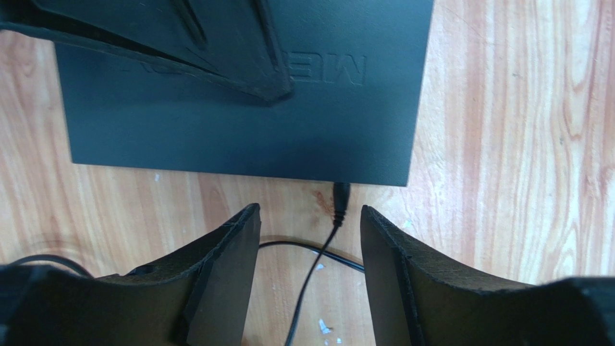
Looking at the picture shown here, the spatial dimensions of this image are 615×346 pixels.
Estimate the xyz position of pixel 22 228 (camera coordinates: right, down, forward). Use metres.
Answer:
(-0.172, 0.031, 0.184)

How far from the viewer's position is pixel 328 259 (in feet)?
0.578

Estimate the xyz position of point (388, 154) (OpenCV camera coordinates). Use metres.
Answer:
(0.033, -0.010, 0.135)

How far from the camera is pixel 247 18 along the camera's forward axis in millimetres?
97

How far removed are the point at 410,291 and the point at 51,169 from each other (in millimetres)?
202

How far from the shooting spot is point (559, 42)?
14.9cm

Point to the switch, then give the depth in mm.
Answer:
(238, 108), 132 mm

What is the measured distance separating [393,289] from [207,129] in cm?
9.9

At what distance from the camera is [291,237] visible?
0.575 feet

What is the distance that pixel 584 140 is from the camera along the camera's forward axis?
157mm

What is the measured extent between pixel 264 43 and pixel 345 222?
10.3 cm

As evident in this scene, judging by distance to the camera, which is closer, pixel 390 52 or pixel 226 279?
pixel 226 279

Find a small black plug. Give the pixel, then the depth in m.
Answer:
[340, 198], 0.166 m

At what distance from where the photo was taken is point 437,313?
59 mm

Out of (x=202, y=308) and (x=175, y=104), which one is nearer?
(x=202, y=308)

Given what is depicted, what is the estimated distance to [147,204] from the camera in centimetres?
17.7

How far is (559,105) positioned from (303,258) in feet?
0.507

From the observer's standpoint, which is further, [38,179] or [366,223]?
[38,179]

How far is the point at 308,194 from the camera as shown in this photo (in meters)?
0.170
